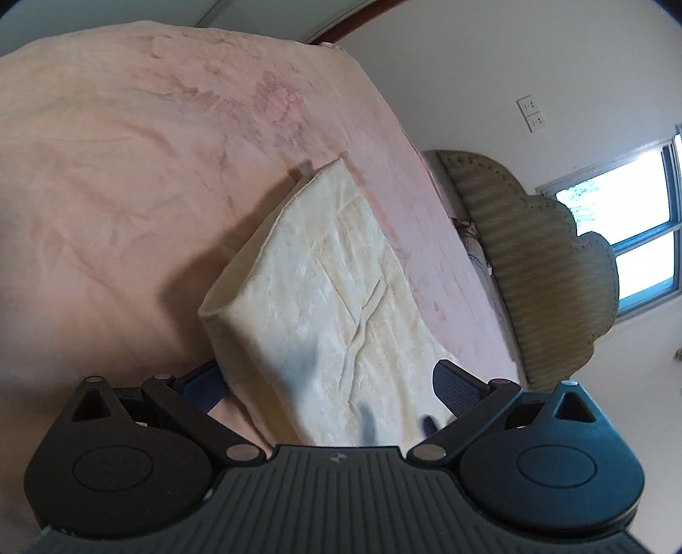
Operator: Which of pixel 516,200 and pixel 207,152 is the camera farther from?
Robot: Pixel 516,200
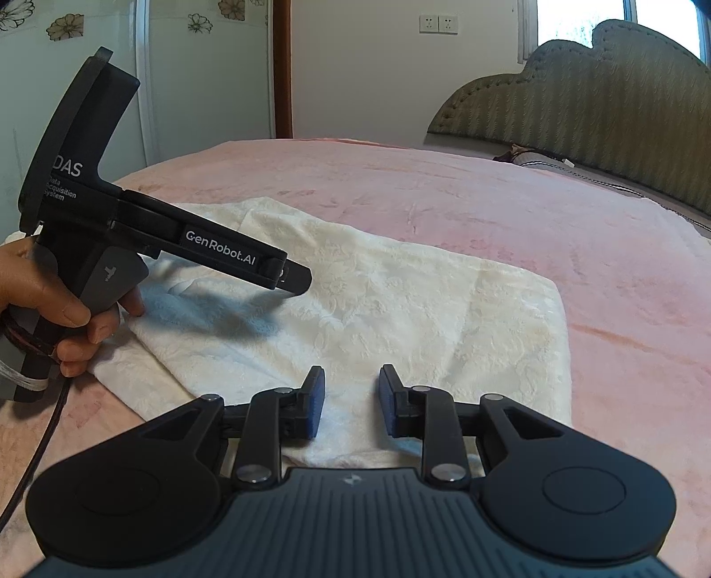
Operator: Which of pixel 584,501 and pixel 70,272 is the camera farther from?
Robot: Pixel 70,272
